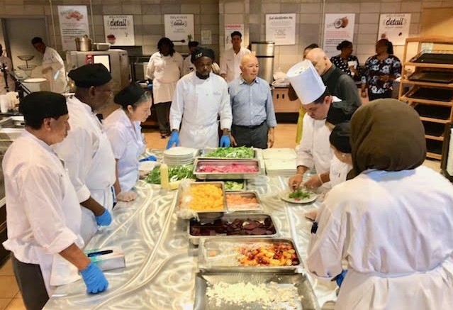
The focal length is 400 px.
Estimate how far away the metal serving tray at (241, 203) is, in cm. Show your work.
Edge pixels: (225, 201), (260, 200)
Actual span ≈ 19.5 cm
Apparent span = sqrt((260 - 225)^2 + (201 - 200)^2) = 35 px
Distance from the camera = focal length * actual span / apparent span = 400 * 19.5 / 35 = 222.9 cm
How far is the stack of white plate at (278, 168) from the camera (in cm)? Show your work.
Edge pixels: (264, 166), (296, 166)
Actual span ≈ 22.3 cm
Apparent span = 296 - 264 = 32 px
Distance from the camera = focal length * actual span / apparent span = 400 * 22.3 / 32 = 278.8 cm
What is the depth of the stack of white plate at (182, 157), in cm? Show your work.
Edge pixels: (162, 155), (197, 152)
Actual span ≈ 26.0 cm
Apparent span = sqrt((197 - 162)^2 + (155 - 152)^2) = 35 px
Distance from the camera = focal length * actual span / apparent span = 400 * 26.0 / 35 = 297.1 cm
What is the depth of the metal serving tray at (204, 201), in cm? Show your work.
Edge pixels: (177, 199), (225, 199)
Actual span ≈ 26.8 cm
Apparent span = 225 - 177 = 48 px
Distance from the camera = focal length * actual span / apparent span = 400 * 26.8 / 48 = 223.3 cm
